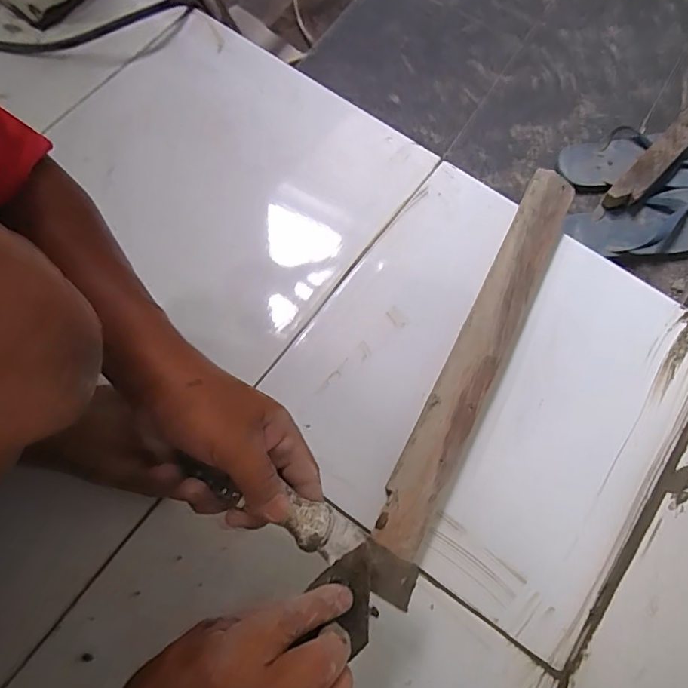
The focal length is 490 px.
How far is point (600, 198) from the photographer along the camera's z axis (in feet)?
2.567

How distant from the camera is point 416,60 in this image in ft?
3.049

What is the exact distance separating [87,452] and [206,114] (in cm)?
43.5

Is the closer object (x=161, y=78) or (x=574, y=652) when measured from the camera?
(x=574, y=652)

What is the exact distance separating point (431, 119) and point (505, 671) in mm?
827

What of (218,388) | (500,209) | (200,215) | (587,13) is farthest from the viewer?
(587,13)

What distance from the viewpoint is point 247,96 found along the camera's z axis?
2.149 feet

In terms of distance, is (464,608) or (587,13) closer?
(464,608)

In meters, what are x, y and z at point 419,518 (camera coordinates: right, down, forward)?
(0.070, 0.160, 0.439)

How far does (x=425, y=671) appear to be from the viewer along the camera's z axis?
421 mm

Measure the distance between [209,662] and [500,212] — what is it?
0.501 m

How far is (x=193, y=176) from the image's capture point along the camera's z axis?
631 mm

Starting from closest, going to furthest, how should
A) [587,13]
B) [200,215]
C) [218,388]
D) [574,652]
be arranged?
[218,388], [574,652], [200,215], [587,13]

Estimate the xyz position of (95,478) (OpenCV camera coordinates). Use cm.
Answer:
(-22.7, 12.6, 47.8)

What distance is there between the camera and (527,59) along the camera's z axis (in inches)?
37.40

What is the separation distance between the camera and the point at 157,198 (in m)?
0.619

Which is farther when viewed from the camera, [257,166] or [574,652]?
[257,166]

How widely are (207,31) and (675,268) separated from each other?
2.526 feet

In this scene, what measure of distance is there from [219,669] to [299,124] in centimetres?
58.2

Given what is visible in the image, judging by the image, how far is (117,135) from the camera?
0.645m

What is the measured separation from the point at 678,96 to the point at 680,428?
0.730 meters

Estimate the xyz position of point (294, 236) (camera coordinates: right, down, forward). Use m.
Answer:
(-0.055, -0.126, 0.597)

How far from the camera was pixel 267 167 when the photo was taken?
63.2 centimetres
